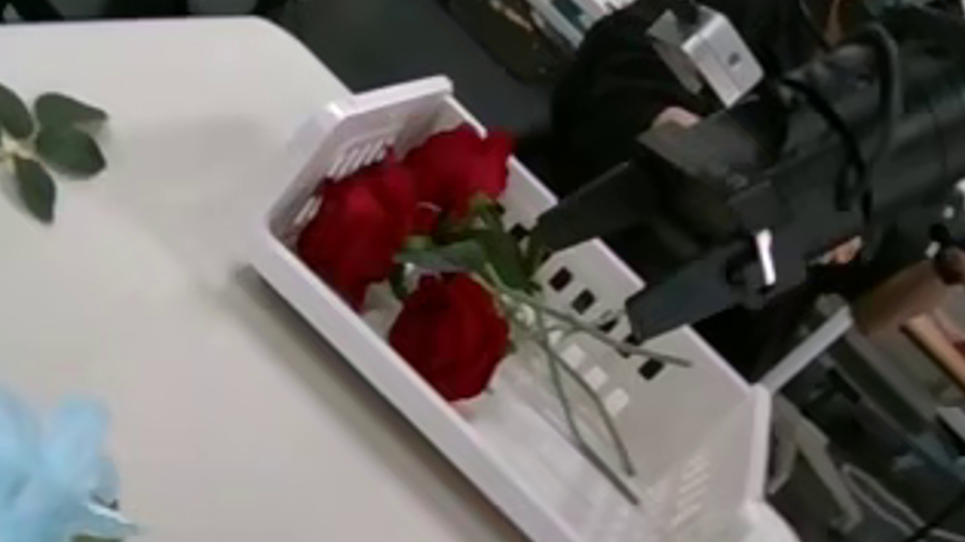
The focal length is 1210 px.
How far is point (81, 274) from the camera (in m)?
0.650
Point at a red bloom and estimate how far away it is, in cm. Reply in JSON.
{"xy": [454, 169], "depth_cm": 87.7}
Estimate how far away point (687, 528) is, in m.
0.770
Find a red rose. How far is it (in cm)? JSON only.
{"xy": [454, 332], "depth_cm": 75.6}
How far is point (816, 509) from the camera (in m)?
3.839
